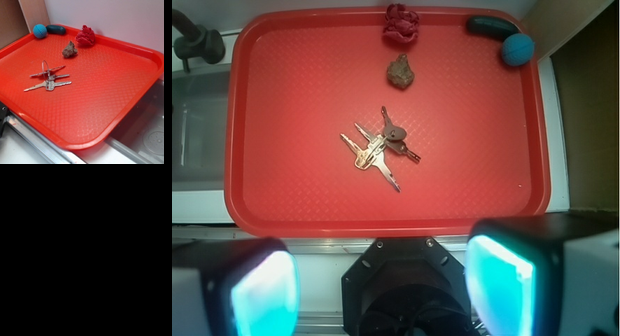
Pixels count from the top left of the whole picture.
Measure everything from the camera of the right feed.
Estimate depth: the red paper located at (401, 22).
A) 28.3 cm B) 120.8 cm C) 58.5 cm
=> A)
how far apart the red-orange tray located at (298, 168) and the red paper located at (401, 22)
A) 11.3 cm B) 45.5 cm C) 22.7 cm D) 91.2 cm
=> C)
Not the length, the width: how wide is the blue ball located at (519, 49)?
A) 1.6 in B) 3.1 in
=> A)
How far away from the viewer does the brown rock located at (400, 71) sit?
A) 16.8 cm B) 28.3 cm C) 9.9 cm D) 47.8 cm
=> B)
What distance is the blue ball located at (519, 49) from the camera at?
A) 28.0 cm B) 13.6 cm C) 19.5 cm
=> A)
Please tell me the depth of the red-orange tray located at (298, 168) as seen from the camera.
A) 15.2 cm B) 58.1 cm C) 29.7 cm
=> C)
